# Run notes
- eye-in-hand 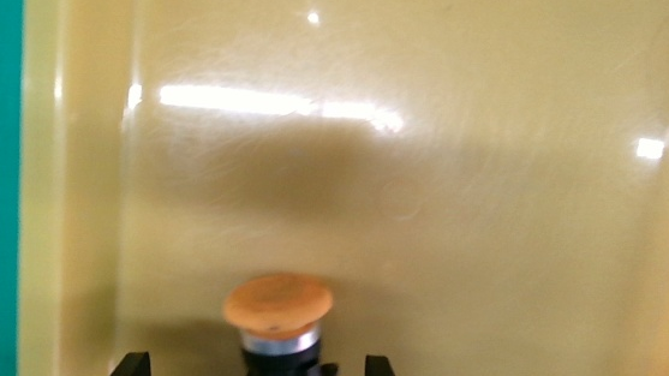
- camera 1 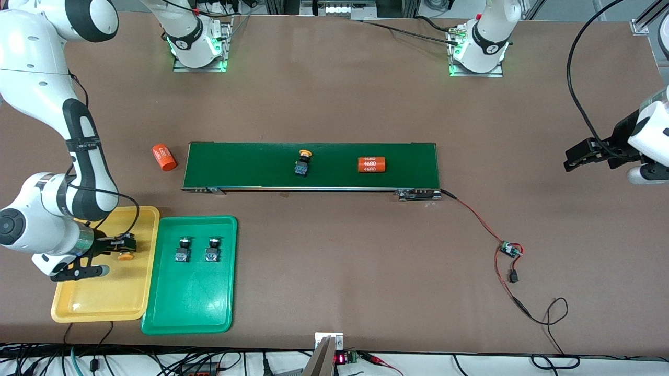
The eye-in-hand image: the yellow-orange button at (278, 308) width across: 38 millimetres.
